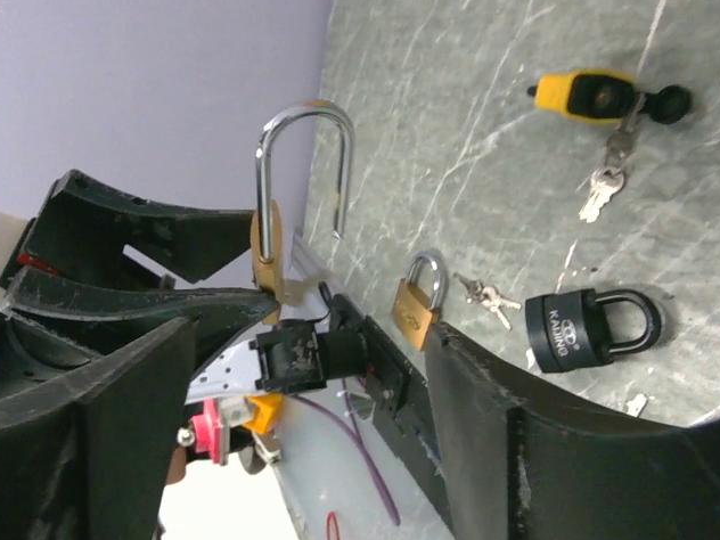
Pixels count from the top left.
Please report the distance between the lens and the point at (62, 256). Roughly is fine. ~10 inches.
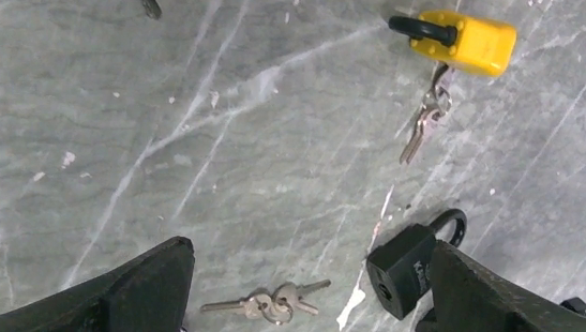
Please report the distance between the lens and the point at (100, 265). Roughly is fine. ~9 inches.
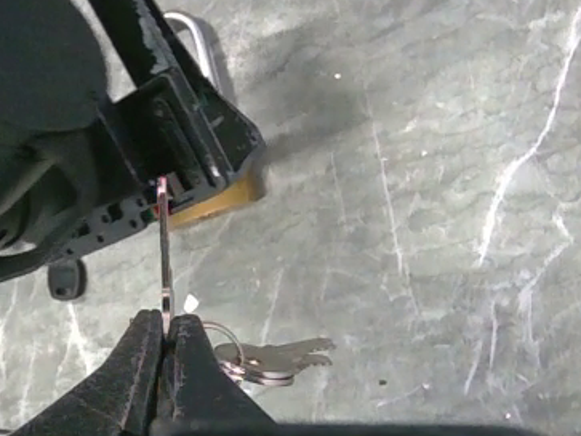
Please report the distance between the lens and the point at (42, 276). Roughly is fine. ~17 inches.
